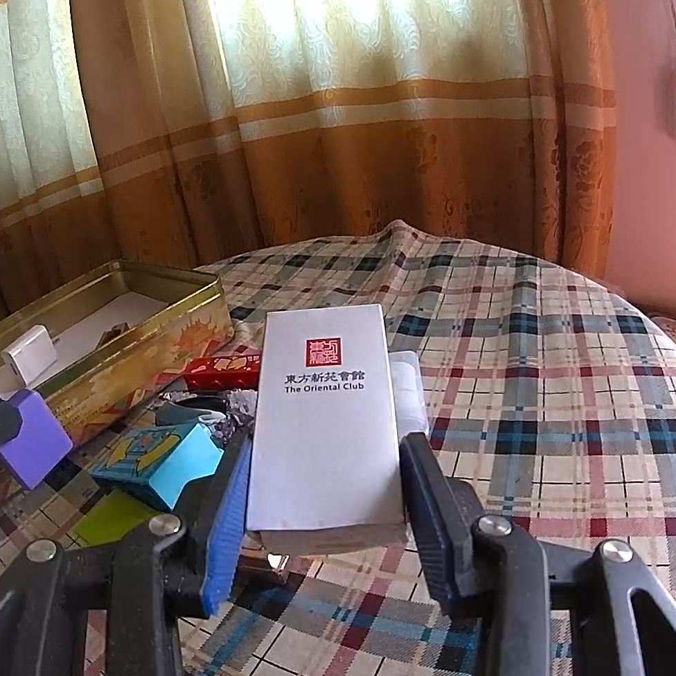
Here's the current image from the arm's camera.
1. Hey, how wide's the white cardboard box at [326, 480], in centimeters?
about 3.8 cm
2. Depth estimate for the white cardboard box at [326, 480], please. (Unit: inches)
about 4.0 in
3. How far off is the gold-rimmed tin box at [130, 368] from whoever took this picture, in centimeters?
about 26.5 cm
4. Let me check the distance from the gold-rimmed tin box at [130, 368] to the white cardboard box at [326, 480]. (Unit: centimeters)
about 20.9 cm
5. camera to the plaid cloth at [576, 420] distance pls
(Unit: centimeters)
about 18.6 cm
